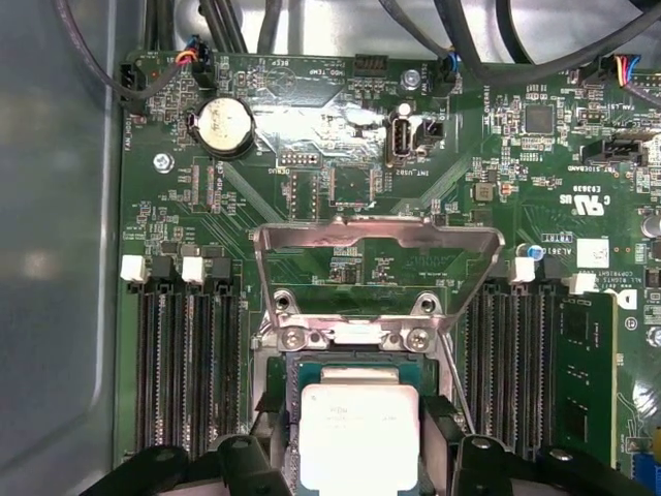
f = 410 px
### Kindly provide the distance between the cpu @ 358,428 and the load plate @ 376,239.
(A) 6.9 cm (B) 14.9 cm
A

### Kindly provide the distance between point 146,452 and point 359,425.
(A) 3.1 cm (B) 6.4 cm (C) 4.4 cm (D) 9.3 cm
B

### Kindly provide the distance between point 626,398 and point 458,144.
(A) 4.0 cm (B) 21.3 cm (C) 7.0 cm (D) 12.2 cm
D

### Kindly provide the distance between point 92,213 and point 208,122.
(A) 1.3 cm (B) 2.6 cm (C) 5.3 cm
C

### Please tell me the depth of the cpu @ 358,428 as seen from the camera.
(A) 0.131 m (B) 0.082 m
A

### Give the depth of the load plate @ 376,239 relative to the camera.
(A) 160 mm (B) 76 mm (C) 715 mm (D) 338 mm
A

